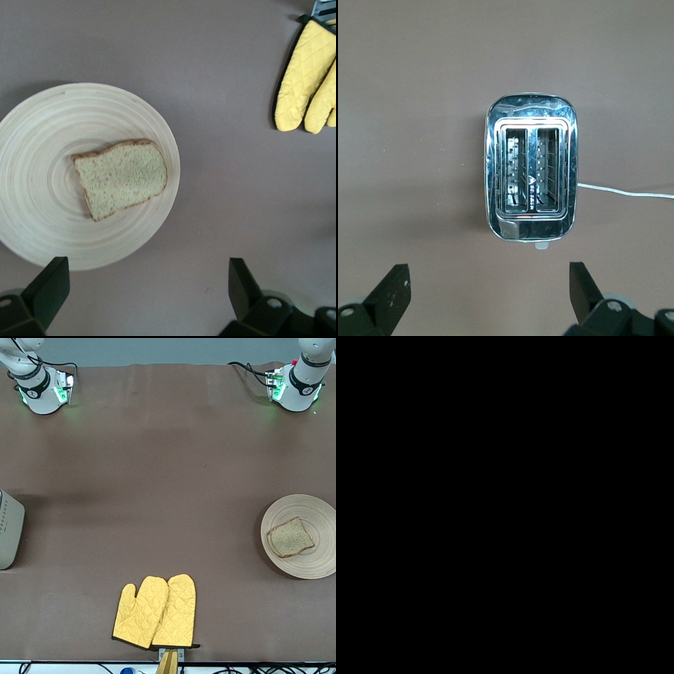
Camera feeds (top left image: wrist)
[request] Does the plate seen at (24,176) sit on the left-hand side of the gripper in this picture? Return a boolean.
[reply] True
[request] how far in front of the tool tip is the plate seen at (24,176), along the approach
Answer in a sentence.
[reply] Measured along the approach axis, the fingertips are short of the plate seen at (24,176) by 23cm.
